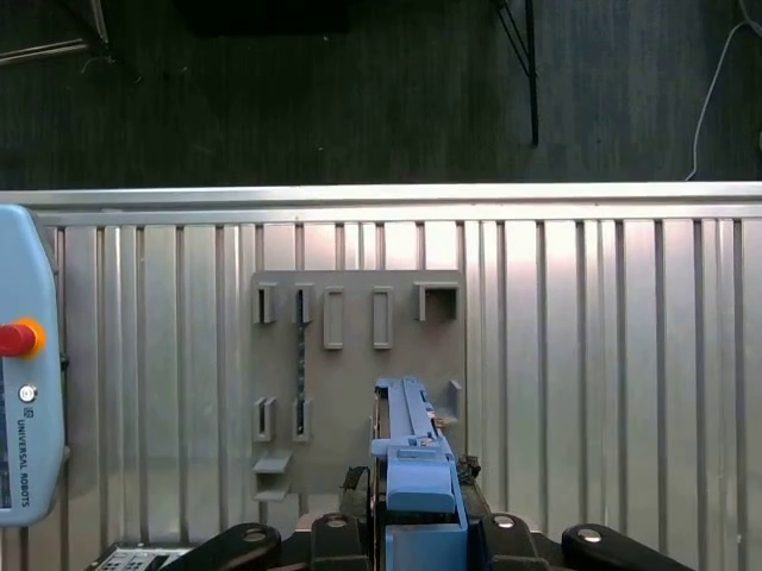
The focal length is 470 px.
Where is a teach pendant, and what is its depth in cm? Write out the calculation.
Pixel: (24, 416)
Opposite edges: (32, 215), (32, 524)
Apparent size = 524 − 215 = 309 px
True size ≈ 28.0 cm
Depth = focal length × true size / apparent size = 470 × 28.0 / 309 = 42.6 cm
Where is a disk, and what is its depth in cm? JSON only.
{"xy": [411, 457], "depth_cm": 14.1}
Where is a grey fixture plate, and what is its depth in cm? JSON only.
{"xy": [358, 370], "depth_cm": 45.5}
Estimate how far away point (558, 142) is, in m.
1.283
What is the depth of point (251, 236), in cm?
46.3
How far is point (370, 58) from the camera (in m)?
1.282
